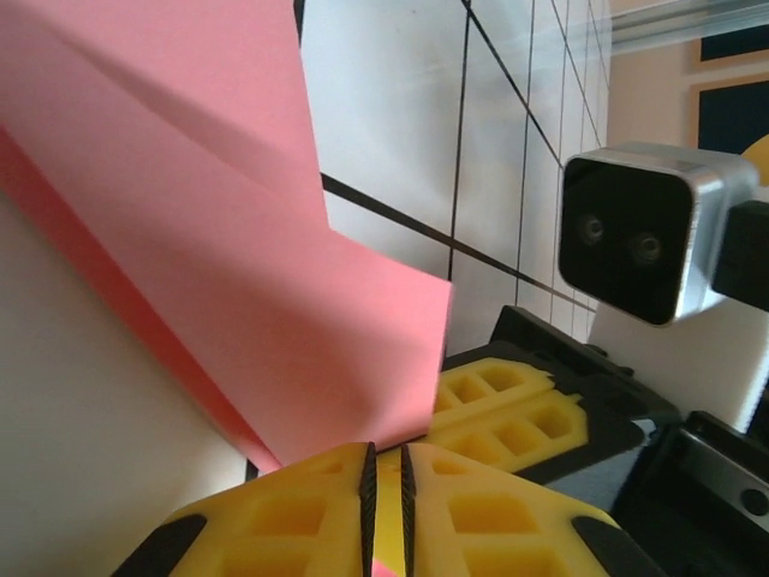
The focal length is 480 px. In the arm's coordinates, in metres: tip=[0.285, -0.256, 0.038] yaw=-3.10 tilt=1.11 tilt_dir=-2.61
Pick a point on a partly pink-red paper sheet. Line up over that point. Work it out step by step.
Partly pink-red paper sheet: at (297, 327)
Where the gripper would land: (317, 448)
Gap right in the image ~ -0.010 m
Gap up in the image ~ 0.027 m
Image right, in the arm's axes = (cos(yaw), sin(yaw)) = (cos(-3.10), sin(-3.10)) = (-0.999, -0.042)
Image up, in the arm's axes = (-sin(yaw), cos(yaw)) = (0.042, -0.999)
Move = gap right * image right + gap up * image up = -0.010 * (-0.999, -0.042) + 0.027 * (0.042, -0.999) = (0.011, -0.027) m
Target = tip + move = (0.285, -0.256) + (0.011, -0.027) = (0.296, -0.283) m
Length of the move = sqrt(0.011**2 + (-0.027)**2) = 0.029 m
Already lined up (within 0.02 m)? 0.029 >= 0.02, so no
